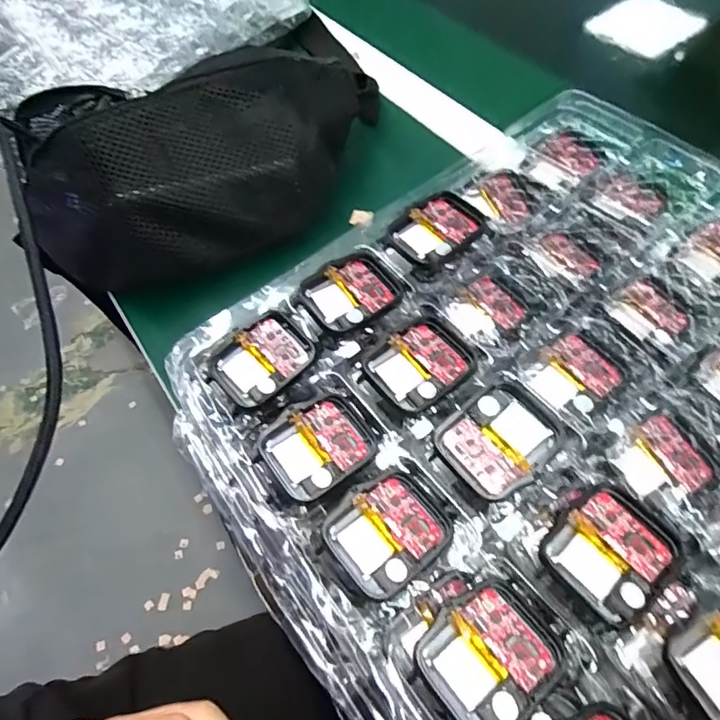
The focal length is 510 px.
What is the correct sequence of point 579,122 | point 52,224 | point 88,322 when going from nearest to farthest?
point 579,122, point 52,224, point 88,322

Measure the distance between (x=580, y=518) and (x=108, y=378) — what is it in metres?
1.199

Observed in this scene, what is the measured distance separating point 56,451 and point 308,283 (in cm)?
108.5

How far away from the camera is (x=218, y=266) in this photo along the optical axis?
36.8 cm

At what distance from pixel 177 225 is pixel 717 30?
1.172m

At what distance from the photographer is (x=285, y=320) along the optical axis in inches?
9.31

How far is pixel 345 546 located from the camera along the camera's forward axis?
0.625 feet

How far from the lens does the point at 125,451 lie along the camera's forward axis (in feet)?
3.665

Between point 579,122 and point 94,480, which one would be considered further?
point 94,480

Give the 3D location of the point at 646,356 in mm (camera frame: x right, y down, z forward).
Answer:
(127, -1, 228)

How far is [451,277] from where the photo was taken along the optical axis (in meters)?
0.254

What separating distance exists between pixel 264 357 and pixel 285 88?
23.0cm

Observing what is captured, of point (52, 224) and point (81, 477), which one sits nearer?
point (52, 224)

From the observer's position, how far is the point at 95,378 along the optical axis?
1.188 metres

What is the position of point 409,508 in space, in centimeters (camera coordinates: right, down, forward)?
(1.9, 5.8, 19.8)

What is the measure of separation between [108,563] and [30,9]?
0.932m

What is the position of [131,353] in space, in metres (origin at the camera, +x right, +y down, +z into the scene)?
(-0.554, -0.013, 1.235)

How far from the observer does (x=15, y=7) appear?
52.9cm

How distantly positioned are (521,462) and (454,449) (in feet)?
0.085

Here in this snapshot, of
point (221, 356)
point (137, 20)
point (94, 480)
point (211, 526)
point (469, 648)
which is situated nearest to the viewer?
point (469, 648)

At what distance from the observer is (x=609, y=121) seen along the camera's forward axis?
30.2cm

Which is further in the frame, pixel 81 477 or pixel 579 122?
pixel 81 477

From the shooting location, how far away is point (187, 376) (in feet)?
0.774
